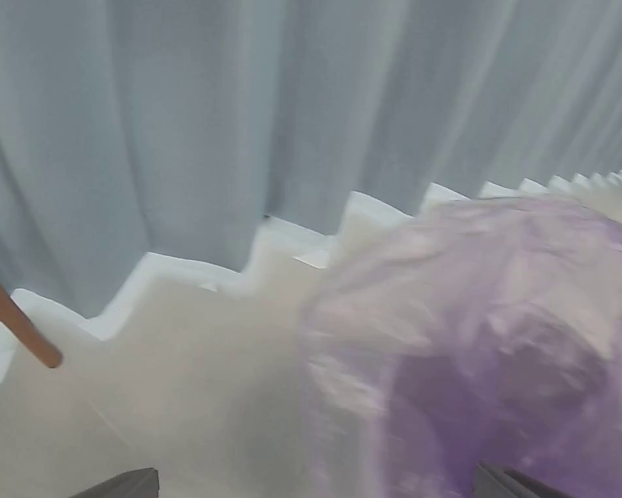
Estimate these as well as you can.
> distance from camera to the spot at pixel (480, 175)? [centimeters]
71.3
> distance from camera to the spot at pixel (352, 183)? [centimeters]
50.9
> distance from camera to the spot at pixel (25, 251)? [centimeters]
33.9
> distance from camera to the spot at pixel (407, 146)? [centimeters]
56.8
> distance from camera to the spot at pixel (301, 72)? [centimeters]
39.4
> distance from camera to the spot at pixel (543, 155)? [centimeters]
79.9
